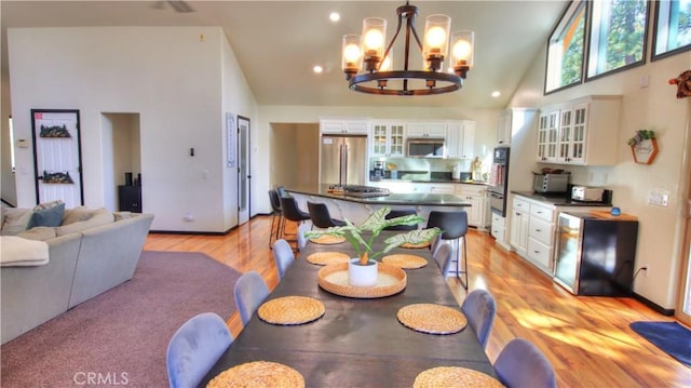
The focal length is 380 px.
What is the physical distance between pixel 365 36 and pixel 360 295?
1.64 meters

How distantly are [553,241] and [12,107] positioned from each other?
8.47 metres

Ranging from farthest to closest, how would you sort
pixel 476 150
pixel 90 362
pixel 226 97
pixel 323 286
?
pixel 476 150
pixel 226 97
pixel 90 362
pixel 323 286

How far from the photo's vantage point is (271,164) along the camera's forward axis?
27.8 feet

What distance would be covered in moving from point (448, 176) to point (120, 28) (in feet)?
21.5

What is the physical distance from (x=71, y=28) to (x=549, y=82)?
25.4 feet

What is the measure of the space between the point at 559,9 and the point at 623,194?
302cm

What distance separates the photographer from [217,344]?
144cm

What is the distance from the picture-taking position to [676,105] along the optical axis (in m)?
3.51

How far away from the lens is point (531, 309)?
3686 millimetres

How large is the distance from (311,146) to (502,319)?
7524 mm

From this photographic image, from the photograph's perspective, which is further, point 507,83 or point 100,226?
point 507,83

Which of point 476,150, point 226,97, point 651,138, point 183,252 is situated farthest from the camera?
point 476,150

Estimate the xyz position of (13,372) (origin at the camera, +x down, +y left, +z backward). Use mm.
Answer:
(1143, 2129, -2453)

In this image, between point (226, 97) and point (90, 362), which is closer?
point (90, 362)

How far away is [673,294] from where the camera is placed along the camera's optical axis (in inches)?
138

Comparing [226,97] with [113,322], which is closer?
[113,322]

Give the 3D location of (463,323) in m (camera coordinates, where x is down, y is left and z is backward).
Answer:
(0.53, -0.48, -1.57)

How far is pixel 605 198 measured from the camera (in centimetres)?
455

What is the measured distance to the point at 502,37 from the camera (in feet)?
20.0

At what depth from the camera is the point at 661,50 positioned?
3.72 m

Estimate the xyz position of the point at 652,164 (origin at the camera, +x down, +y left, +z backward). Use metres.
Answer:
(-0.29, -3.04, -3.79)

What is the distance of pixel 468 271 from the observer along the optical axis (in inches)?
188
